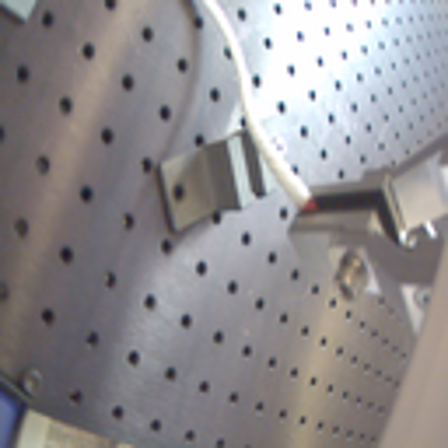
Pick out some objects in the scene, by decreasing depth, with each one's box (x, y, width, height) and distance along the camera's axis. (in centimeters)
metal bracket: [161, 130, 115, 101], 19.3 cm
metal screw: [21, 368, 21, 31], 15.5 cm

